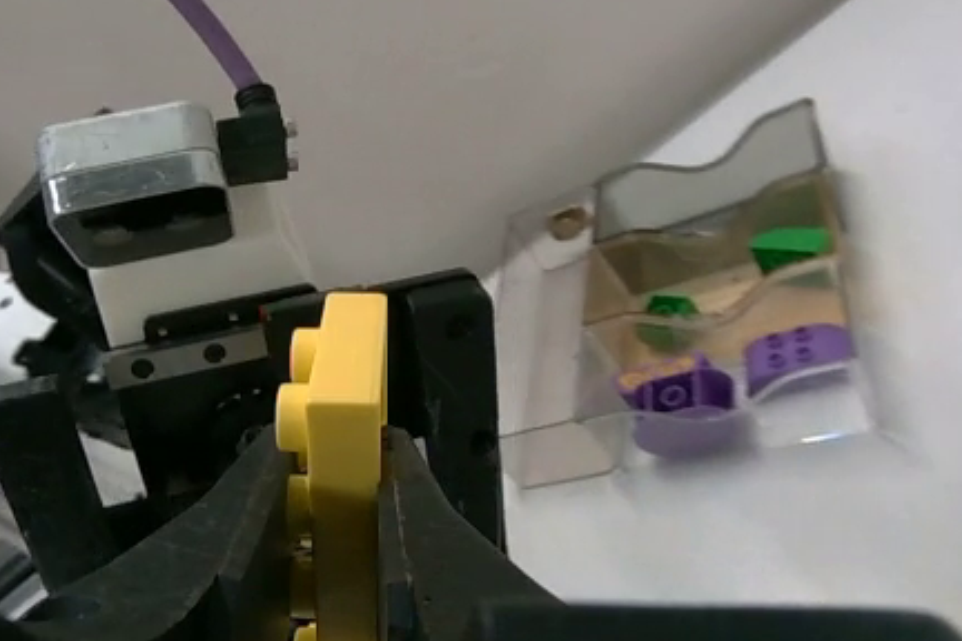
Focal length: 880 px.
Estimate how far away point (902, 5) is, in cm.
69.8
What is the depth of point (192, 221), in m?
0.220
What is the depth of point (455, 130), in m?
0.778
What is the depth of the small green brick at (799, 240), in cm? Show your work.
Real size ≈ 4.6 cm
Edges: (753, 256), (826, 232)
Size in pixels = √((826 − 753)² + (256 − 232)²) = 77 px
Distance from the camera = focal length × real size ÷ size in pixels = 880 × 4.6 ÷ 77 = 52.6 cm
